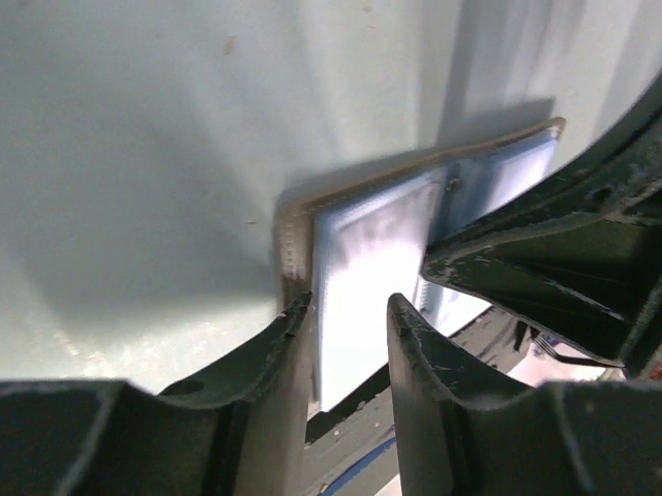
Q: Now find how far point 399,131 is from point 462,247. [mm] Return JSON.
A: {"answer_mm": 51}
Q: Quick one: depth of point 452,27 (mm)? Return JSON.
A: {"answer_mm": 137}
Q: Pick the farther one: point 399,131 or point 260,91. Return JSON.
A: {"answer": "point 399,131"}
